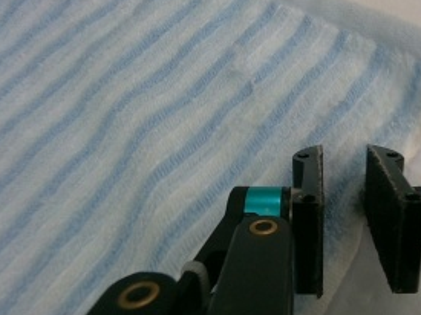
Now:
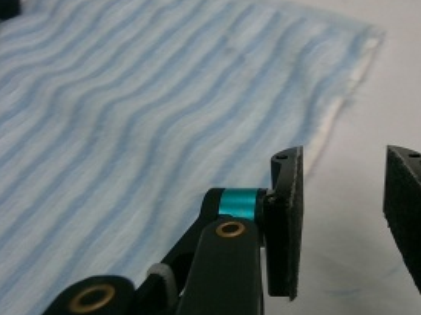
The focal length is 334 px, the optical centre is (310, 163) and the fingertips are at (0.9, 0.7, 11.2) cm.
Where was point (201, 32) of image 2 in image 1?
[199, 39]
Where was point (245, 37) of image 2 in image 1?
[259, 55]
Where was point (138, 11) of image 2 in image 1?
out of view
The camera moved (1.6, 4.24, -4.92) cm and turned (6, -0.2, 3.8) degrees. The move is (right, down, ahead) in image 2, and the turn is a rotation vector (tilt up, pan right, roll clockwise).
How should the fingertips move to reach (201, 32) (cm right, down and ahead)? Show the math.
Match in image 1: (199, 39)
Lens distortion: small
With the camera's turn undone = (199, 39) rotated by (-6, 0.2, -3.8) degrees = (197, 85)
Shift in y = 85 - 32 = 53 px
Pixels from centre = 85 - 163 = -78 px
Depth = (focal length * move down - pixels from centre * move ahead) / shift = (334 * 4.24 - (-78) * (-4.92)) / 53 = (1416.16 - 383.76) / 53 = 1032.4 / 53 = 19.5 cm
Right of the camera = (x - centre x) * depth / focal length = (201 - 310) * 19.5 / 334 = -6.4 cm
Down from the camera = (y - centre y) * depth / focal length = (32 - 163) * 19.5 / 334 = -7.6 cm
From the fingertips = (right, down, depth) - fingertips = (-6.4, -7.6, 19.5) - (0.9, 0.7, 11.2) = (-7.3, -8.3, 8.3) cm
Between the fingers? no
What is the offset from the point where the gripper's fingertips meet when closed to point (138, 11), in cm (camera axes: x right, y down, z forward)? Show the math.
Match in image 1: out of view, so can't triangulate
Estimated depth ≈ 22.3 cm
Right of the camera ≈ -11.6 cm
Down from the camera ≈ -10.3 cm
From the fingertips = (right, down, depth) - fingertips = (-11.6, -10.3, 22.3) - (0.9, 0.7, 11.2) = (-12.5, -11.0, 11.1) cm
Between the fingers? no
